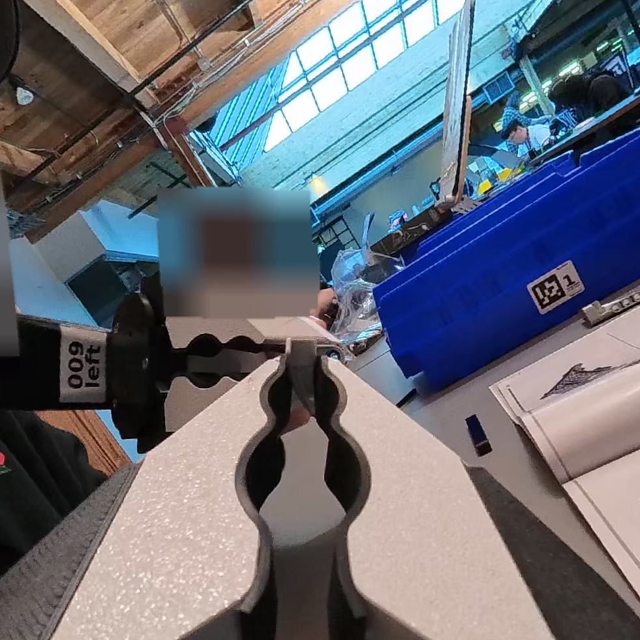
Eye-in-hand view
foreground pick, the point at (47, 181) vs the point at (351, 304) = The point at (351, 304)
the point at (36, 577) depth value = 6.6 cm
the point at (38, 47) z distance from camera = 401.7 cm
